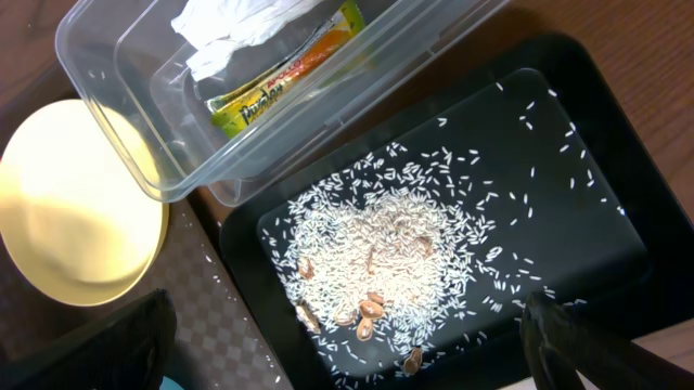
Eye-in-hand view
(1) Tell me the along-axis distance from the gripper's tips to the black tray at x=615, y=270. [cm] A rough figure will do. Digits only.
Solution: 12
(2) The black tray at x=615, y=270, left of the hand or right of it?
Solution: right
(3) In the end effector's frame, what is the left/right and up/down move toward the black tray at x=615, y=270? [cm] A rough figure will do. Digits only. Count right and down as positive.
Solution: 18, 7
